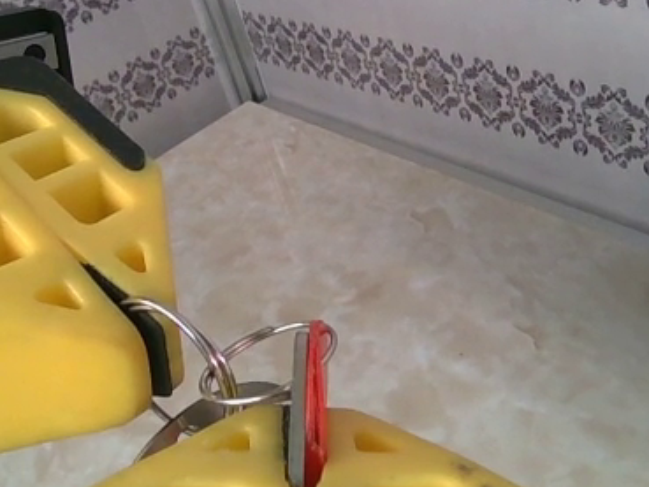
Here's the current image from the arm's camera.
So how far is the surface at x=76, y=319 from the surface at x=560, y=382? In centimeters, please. The distance of the surface at x=76, y=319 from the surface at x=560, y=382 is about 41.0 centimetres.
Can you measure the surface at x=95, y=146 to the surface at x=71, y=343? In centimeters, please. The actual distance between the surface at x=95, y=146 and the surface at x=71, y=343 is close to 4.0 centimetres.
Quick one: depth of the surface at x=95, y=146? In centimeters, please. The surface at x=95, y=146 is at a depth of 12.0 centimetres.
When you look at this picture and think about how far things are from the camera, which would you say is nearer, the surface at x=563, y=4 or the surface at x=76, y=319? Of the two, the surface at x=563, y=4 and the surface at x=76, y=319, the one nearest the camera is the surface at x=76, y=319.
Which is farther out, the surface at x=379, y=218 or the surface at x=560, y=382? Of the pair the surface at x=379, y=218 and the surface at x=560, y=382, the one farther out is the surface at x=379, y=218.
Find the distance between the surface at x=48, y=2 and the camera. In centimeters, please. The depth of the surface at x=48, y=2 is 72.4 centimetres.
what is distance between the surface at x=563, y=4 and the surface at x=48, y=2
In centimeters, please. The distance from the surface at x=563, y=4 to the surface at x=48, y=2 is 53.6 centimetres.
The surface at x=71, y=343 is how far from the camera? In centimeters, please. The depth of the surface at x=71, y=343 is 9.5 centimetres.
